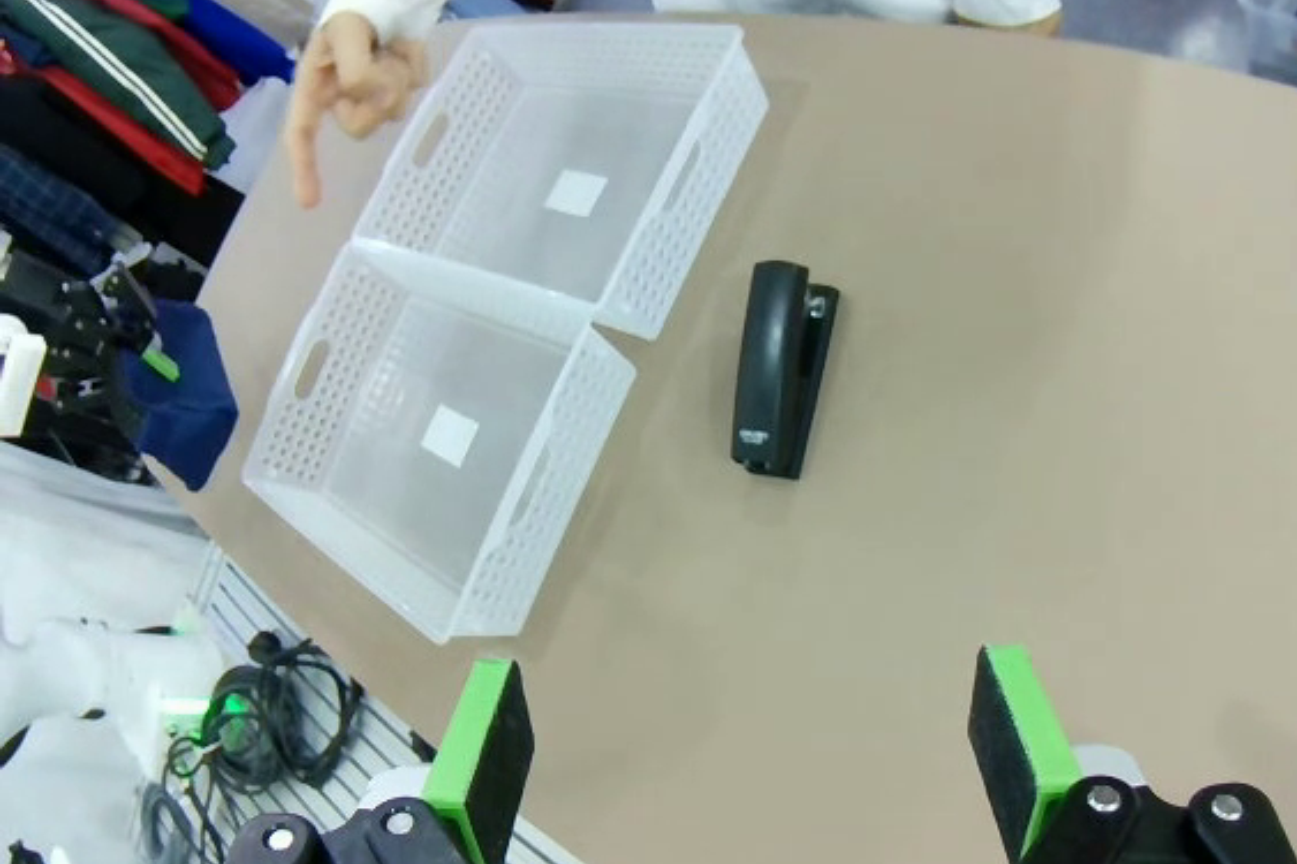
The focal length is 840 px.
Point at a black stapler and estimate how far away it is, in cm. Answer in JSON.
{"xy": [791, 314], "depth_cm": 44.8}
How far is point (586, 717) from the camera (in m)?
0.487
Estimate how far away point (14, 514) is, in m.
1.368
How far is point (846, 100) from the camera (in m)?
0.538
